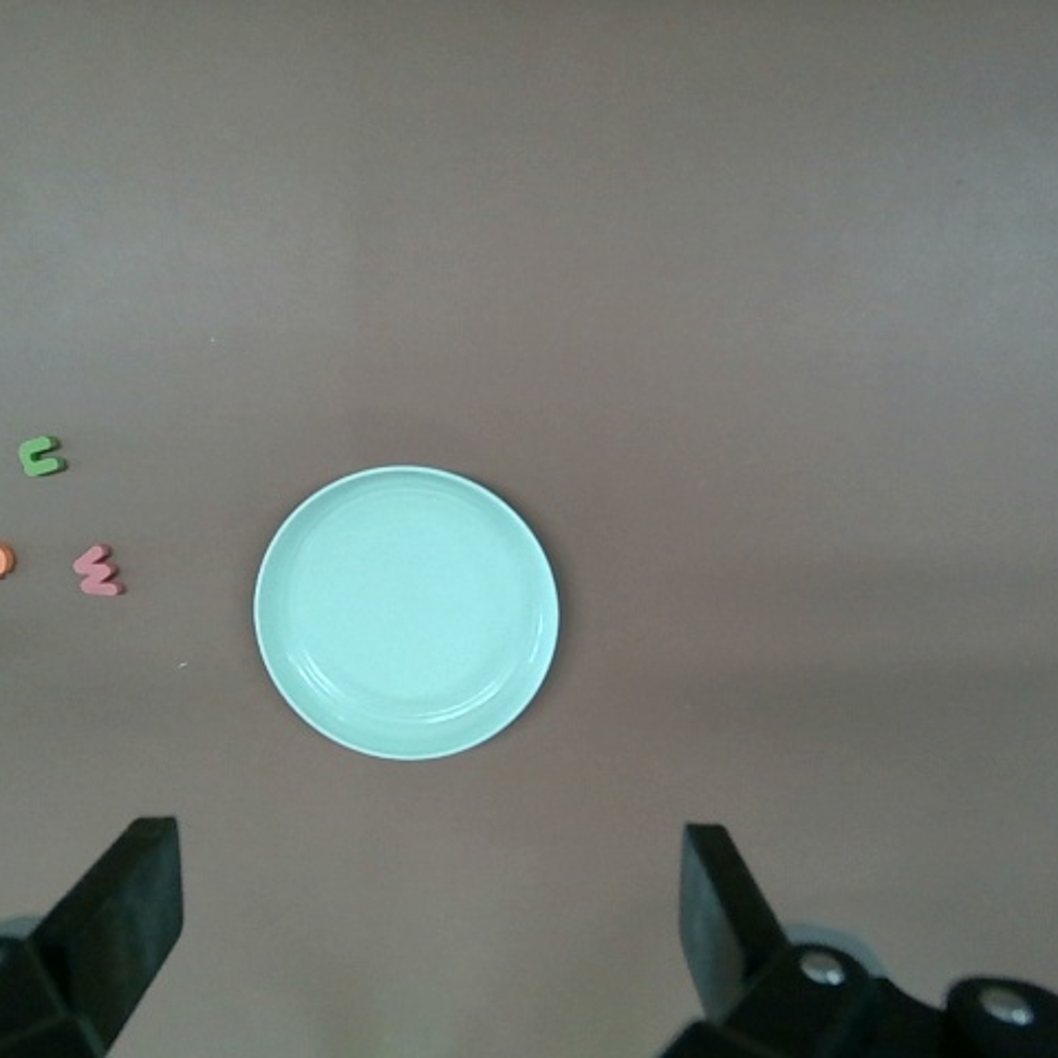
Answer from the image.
| the blue plate located at (404,589) width (real) | 20.0 centimetres. |
| the blue plate located at (404,589) z-depth | 57.4 centimetres. |
